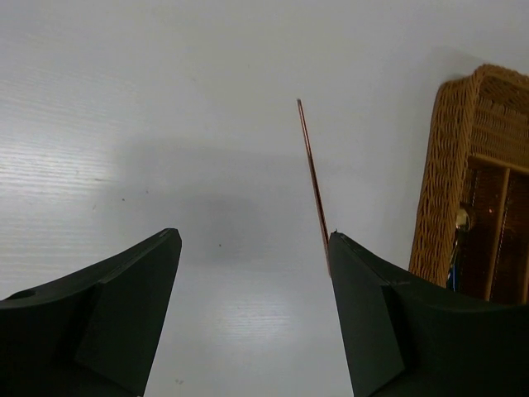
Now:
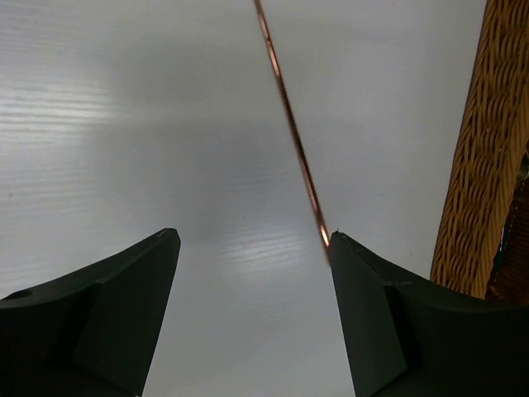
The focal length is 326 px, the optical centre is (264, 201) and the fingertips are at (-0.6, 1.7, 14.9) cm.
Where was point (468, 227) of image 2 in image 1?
[428, 261]
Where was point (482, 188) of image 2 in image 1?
[435, 233]
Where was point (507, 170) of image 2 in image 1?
[449, 218]
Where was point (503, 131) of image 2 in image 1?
[445, 194]
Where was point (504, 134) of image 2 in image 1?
[446, 196]
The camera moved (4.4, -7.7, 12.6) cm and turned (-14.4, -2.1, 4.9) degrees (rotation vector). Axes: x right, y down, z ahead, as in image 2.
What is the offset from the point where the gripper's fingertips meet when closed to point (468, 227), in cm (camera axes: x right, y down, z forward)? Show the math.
Same point in image 1: (428, 261)
Lens distortion: small
Corrected for the turn = (428, 261) rotated by (14.4, 2.1, -4.9) degrees = (443, 164)
Parallax in y = 164 - 227 = -63 px
Pixels from centre = 164 - 201 = -37 px
Depth = (focal length * move down - pixels from centre * move ahead) / parallax = (326 * (-7.7) - (-37) * 12.6) / (-63) = (-2510.2 - (-466.2)) / (-63) = -2044 / (-63) = 32.4 cm
Right of the camera: about 20.5 cm
Down from the camera: about 2.7 cm
Offset = (right, down, depth) - fingertips = (20.5, 2.7, 32.4) - (-0.6, 1.7, 14.9) = (21.1, 1.0, 17.5) cm
Would closing now pinch that exact spot? no
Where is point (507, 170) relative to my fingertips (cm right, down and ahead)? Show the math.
Same point in image 1: (449, 218)
Lens distortion: small
Corrected for the turn = (449, 218) rotated by (14.4, 2.1, -4.9) degrees = (467, 117)
Parallax in y = 117 - 170 = -53 px
Pixels from centre = 117 - 201 = -84 px
Depth = (focal length * move down - pixels from centre * move ahead) / parallax = (326 * (-7.7) - (-84) * 12.6) / (-53) = (-2510.2 - (-1058.4)) / (-53) = -1451.8 / (-53) = 27.4 cm
Right of the camera: about 20.7 cm
Down from the camera: about -2.6 cm
Offset = (right, down, depth) - fingertips = (20.7, -2.6, 27.4) - (-0.6, 1.7, 14.9) = (21.3, -4.3, 12.5) cm
Would closing now pinch that exact spot? no
